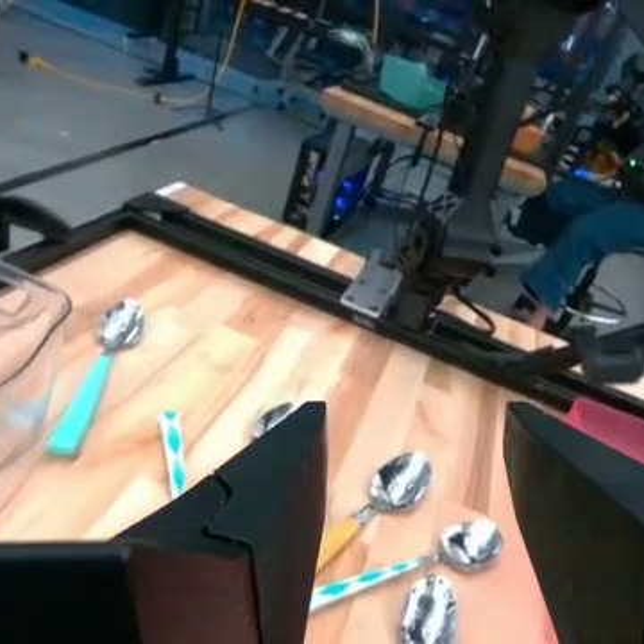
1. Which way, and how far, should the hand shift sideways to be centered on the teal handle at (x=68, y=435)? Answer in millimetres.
From here, 222 millimetres left.
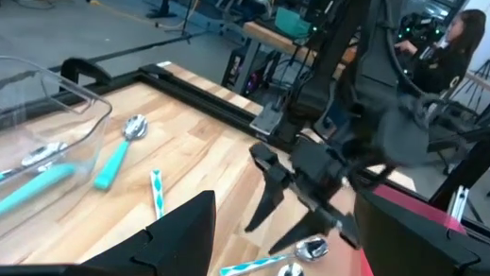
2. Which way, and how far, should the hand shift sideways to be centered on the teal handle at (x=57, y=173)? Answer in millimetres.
From here, 269 millimetres left.
